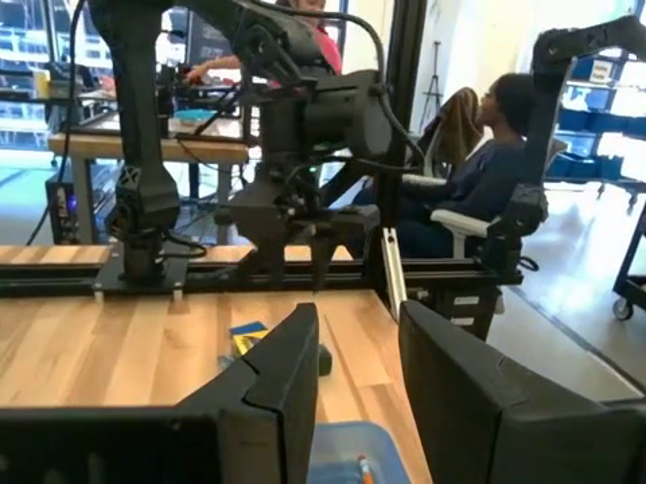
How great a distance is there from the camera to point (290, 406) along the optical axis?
64mm

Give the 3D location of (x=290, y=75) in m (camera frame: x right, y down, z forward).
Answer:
(-0.030, -0.151, 0.398)

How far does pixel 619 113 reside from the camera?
174.17 inches

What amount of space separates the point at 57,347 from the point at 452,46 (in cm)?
410.9

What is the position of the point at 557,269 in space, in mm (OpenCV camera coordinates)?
(1755, 207, 3260)

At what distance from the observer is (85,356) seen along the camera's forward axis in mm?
500

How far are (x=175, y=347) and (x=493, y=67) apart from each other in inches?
165.84

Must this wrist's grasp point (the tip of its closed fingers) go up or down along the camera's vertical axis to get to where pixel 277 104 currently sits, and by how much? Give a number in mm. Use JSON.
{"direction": "up", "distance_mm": 152}

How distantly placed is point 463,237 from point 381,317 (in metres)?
0.980

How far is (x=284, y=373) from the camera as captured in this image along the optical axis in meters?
0.069

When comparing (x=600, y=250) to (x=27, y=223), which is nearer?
(x=27, y=223)

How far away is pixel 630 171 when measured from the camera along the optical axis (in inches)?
177.17

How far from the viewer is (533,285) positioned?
9.626 ft

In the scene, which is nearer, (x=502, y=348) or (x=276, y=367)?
(x=276, y=367)

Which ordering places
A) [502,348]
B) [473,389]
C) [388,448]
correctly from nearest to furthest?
[473,389]
[388,448]
[502,348]

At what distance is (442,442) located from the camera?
7.9 cm

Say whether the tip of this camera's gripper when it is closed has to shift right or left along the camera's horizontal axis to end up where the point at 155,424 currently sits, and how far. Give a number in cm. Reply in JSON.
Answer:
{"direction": "left", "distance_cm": 2.3}

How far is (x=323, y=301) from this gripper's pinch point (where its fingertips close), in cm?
57.0

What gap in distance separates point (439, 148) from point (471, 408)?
8.536 ft

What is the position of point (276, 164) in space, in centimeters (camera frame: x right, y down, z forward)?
(-4.6, -7.6, 43.0)

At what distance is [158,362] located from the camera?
50.4 centimetres

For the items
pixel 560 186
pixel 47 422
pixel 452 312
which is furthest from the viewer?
pixel 560 186

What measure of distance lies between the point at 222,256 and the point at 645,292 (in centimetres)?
267.2

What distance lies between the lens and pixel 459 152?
2.435 meters

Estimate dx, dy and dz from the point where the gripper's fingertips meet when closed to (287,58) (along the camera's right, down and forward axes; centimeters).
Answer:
(-4.1, -18.7, 28.7)

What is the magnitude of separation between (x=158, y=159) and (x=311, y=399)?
1.889 ft
